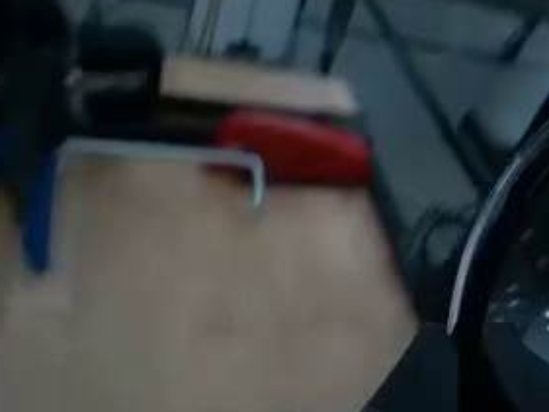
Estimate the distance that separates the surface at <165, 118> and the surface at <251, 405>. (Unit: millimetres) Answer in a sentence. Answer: A straight line from the surface at <165, 118> to the surface at <251, 405> would be 366 millimetres long.
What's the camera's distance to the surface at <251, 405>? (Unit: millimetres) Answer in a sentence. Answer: From where the picture was taken, the surface at <251, 405> is about 495 millimetres away.
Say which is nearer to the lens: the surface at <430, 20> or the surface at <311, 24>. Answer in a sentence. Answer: Of the surface at <311, 24> and the surface at <430, 20>, the one nearer the lens is the surface at <311, 24>.
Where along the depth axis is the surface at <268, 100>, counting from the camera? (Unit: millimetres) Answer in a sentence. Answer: The depth at the surface at <268, 100> is 823 millimetres.
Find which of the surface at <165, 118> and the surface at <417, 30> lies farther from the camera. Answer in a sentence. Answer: Comparing the surface at <417, 30> and the surface at <165, 118>, the more distant object is the surface at <417, 30>.
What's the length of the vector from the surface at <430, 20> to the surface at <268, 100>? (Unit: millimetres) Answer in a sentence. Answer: Between the surface at <430, 20> and the surface at <268, 100>, the distance is 2340 millimetres.
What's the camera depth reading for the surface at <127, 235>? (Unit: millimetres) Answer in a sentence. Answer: The distance between the lens and the surface at <127, 235> is 608 millimetres.
